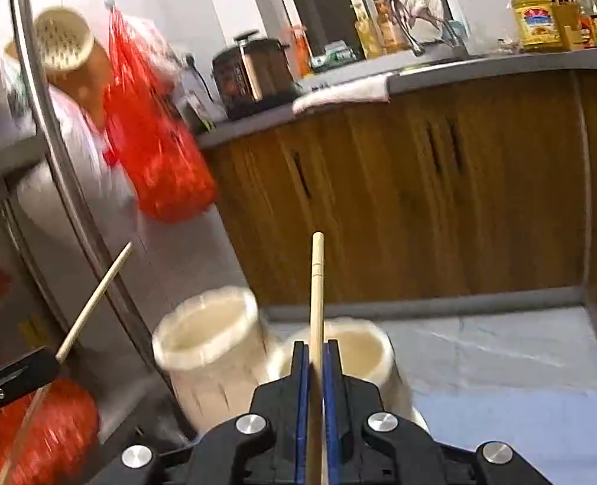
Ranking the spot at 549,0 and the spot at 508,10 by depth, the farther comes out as the spot at 508,10.
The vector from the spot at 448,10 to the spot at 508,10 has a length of 30.1 centimeters.
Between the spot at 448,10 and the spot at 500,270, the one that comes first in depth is the spot at 500,270.
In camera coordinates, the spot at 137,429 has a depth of 48.6 centimeters.
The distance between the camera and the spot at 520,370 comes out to 82.6 centimeters.
